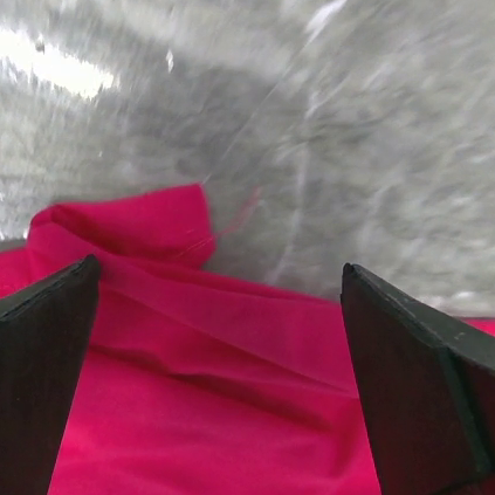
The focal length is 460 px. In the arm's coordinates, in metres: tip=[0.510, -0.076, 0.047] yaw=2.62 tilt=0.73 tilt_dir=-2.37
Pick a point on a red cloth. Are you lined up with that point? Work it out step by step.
Red cloth: at (217, 389)
Going straight down, the gripper lands at: (205, 250)
Gap right in the image ~ 0.005 m
Gap up in the image ~ -0.058 m
Image right, in the arm's axes = (cos(yaw), sin(yaw)) = (cos(2.62), sin(2.62)) = (-0.867, 0.498)
Image up, in the arm's axes = (-sin(yaw), cos(yaw)) = (-0.498, -0.867)
Move = gap right * image right + gap up * image up = 0.005 * (-0.867, 0.498) + (-0.058) * (-0.498, -0.867) = (0.025, 0.053) m
New position = tip + move = (0.510, -0.076) + (0.025, 0.053) = (0.535, -0.023) m
Length of the move = sqrt(0.025**2 + 0.053**2) = 0.059 m
Lined up (within 0.02 m)? 0.059 >= 0.02, so no
